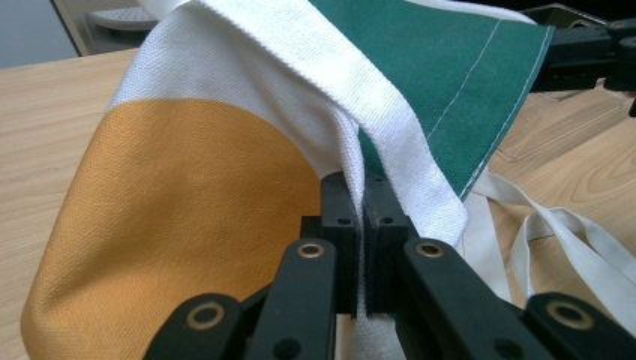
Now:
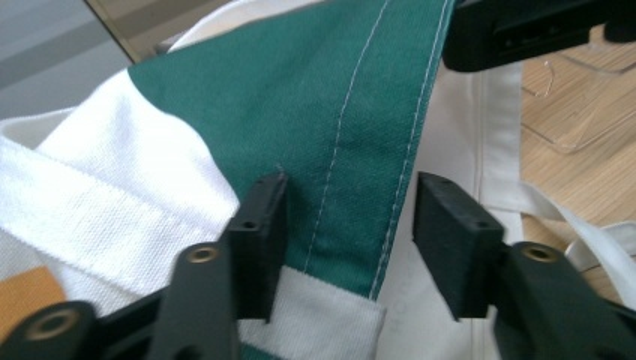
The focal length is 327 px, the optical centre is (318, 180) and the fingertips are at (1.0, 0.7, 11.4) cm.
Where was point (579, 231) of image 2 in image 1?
[538, 209]
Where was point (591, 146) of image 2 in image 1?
[526, 158]
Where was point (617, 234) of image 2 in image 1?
[556, 215]
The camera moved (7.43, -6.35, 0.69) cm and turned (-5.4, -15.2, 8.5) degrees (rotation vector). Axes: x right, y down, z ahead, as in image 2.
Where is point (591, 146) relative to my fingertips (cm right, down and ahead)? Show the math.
Same point in image 1: (526, 158)
Lens distortion: small
With the camera's turn undone = (526, 158) rotated by (5.4, 15.2, -8.5) degrees = (672, 70)
Shift in x = 672 - 591 = 81 px
Pixels from centre = 672 - 318 = 354 px
Depth = (focal length * move right - pixels from centre * move ahead) / shift = (327 * 7.43 - 354 * 0.69) / 81 = (2429.61 - 244.26) / 81 = 2185.35 / 81 = 27.0 cm
Right of the camera ~ 22.9 cm
Down from the camera ~ -2.8 cm
From the fingertips = (right, down, depth) - fingertips = (22.9, -2.8, 27.0) - (1.0, 0.7, 11.4) = (21.9, -3.5, 15.6) cm
Would closing now pinch that exact spot? no
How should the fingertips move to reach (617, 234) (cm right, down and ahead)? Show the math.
Same point in image 1: (556, 215)
Lens distortion: small
With the camera's turn undone = (556, 215) rotated by (5.4, 15.2, -8.5) degrees = (726, 136)
Shift in x = 726 - 617 = 109 px
Pixels from centre = 726 - 318 = 408 px
Depth = (focal length * move right - pixels from centre * move ahead) / shift = (327 * 7.43 - 408 * 0.69) / 109 = (2429.61 - 281.52) / 109 = 2148.09 / 109 = 19.7 cm
Right of the camera ~ 18.2 cm
Down from the camera ~ 3.3 cm
From the fingertips = (right, down, depth) - fingertips = (18.2, 3.3, 19.7) - (1.0, 0.7, 11.4) = (17.2, 2.6, 8.3) cm
Would closing now pinch that exact spot? no
